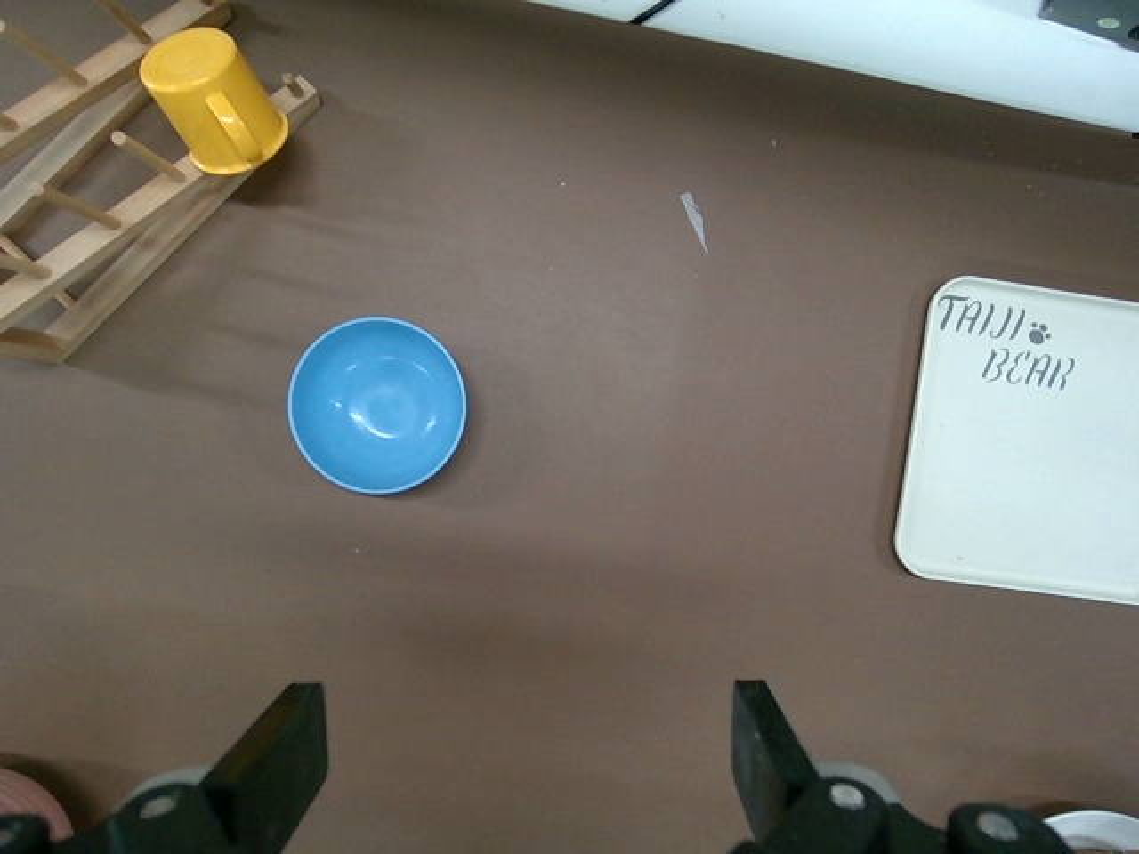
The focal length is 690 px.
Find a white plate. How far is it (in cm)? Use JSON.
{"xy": [1022, 463], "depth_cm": 60.8}
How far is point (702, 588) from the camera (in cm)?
59.7
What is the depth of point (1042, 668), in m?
0.61
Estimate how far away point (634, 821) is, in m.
0.60
